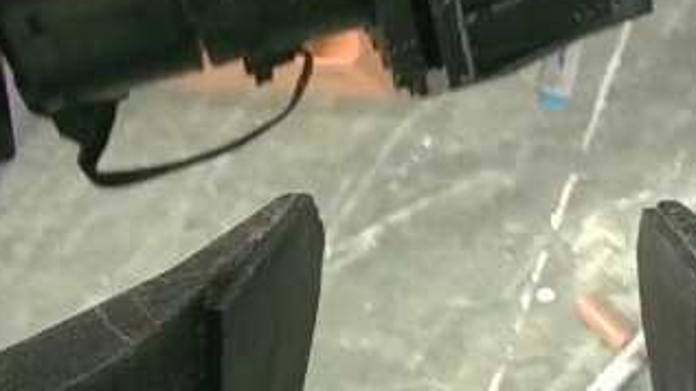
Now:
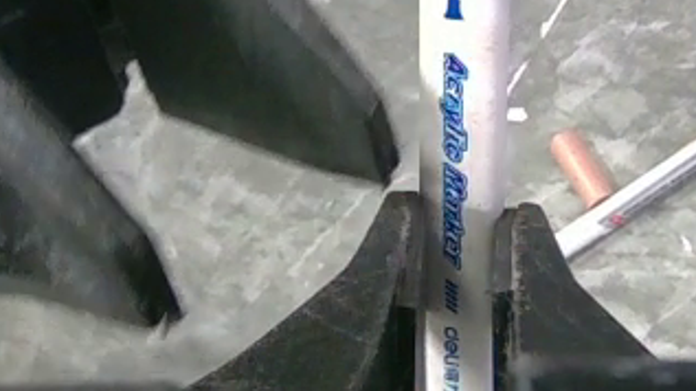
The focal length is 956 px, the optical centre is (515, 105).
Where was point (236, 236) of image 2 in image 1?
out of view
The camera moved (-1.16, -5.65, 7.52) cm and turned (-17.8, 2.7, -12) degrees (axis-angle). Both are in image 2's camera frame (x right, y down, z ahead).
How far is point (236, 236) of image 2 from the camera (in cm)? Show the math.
Same point in image 1: out of view, so can't triangulate
Depth ≈ 41.1 cm
